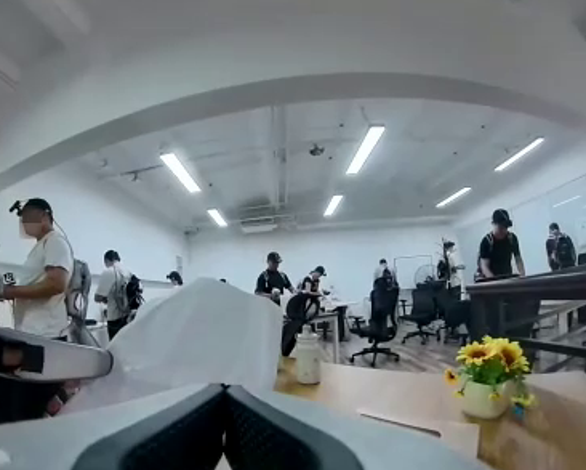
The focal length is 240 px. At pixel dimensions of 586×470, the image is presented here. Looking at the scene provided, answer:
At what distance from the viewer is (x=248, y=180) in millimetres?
5000

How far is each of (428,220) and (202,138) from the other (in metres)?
5.682

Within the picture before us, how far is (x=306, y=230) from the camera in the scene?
6.002 meters

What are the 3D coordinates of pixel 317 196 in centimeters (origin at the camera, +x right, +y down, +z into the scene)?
(61.5, -93.9, 608.6)

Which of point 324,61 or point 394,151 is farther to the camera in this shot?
point 394,151

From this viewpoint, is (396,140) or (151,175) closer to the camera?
(151,175)

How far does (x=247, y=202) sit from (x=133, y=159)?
3.005 meters

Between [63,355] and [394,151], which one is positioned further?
[394,151]

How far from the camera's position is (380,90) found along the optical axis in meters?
1.416

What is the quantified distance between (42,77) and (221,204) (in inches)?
178.35

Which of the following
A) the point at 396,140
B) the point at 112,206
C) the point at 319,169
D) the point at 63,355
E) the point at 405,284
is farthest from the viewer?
the point at 405,284

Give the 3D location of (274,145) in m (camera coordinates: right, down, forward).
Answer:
(-0.261, -1.459, 3.913)

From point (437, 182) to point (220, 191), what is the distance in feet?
17.105

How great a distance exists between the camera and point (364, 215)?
6203mm

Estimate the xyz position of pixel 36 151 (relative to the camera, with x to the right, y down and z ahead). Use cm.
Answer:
(-178.3, -70.0, 112.1)

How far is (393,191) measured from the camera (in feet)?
20.274

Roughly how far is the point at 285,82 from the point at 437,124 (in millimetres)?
3834

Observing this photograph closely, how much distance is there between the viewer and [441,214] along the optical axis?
6.342 m

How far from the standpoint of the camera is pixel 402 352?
3355 millimetres

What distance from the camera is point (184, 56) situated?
129.3 cm

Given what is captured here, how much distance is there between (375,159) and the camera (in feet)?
16.162

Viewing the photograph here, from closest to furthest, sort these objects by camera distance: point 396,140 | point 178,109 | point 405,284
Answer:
point 178,109 < point 396,140 < point 405,284

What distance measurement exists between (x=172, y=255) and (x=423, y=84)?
5435mm
